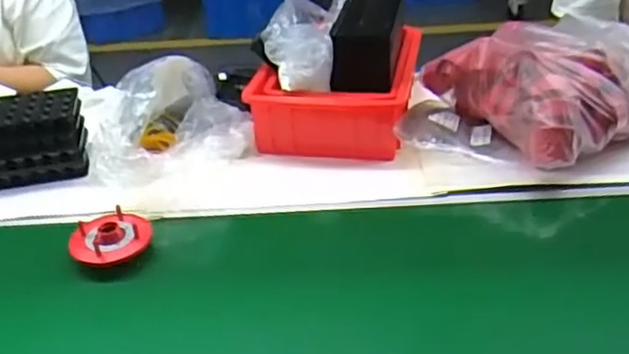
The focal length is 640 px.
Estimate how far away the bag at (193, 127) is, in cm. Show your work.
Edge pixels: (94, 136), (252, 135)
True span ≈ 19.4 cm
Span in the image = √((252 - 94)² + (136 - 135)²) = 158 px
Distance from the camera = focal length × true span / span in the image = 640 × 19.4 / 158 = 78.6 cm
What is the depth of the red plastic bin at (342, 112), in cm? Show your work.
Edge pixels: (242, 92), (410, 92)
True span ≈ 24.0 cm
Span in the image = 410 - 242 = 168 px
Distance from the camera = focal length × true span / span in the image = 640 × 24.0 / 168 = 91.4 cm
